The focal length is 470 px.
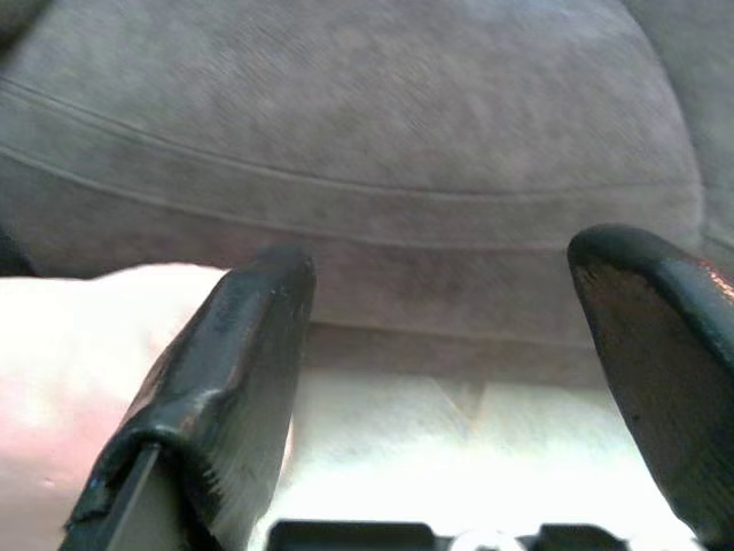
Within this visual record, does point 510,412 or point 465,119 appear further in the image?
point 510,412

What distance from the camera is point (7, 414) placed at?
29.0 centimetres

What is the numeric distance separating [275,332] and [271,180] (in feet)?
0.798

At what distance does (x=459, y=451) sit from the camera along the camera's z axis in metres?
0.581

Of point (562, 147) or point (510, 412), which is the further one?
point (510, 412)

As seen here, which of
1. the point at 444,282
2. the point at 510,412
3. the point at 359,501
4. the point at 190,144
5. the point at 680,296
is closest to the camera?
the point at 680,296

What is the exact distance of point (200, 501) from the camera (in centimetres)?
5.6

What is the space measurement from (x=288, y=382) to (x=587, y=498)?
624 mm

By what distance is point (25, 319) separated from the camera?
299mm

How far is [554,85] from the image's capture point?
12.79 inches

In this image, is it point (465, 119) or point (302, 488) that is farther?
point (302, 488)

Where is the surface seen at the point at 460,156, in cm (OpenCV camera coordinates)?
(6.1, -7.1, 30.3)

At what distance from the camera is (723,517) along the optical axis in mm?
61

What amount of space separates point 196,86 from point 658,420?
0.293m

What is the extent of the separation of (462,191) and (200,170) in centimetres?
17.0

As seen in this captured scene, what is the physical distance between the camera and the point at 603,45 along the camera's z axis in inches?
14.34

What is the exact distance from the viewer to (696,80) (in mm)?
385

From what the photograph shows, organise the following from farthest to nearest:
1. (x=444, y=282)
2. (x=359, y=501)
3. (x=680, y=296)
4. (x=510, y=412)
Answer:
(x=510, y=412) > (x=359, y=501) > (x=444, y=282) > (x=680, y=296)

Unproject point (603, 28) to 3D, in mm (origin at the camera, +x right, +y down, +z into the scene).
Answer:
(195, -194, 381)

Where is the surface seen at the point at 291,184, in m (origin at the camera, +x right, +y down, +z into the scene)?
(-0.049, -0.052, 0.299)

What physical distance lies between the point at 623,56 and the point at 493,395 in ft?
1.445

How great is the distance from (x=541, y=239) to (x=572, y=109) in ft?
0.301

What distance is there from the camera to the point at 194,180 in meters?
0.295
